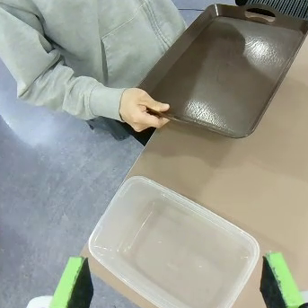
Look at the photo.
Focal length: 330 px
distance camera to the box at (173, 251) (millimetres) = 725
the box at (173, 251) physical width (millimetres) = 218
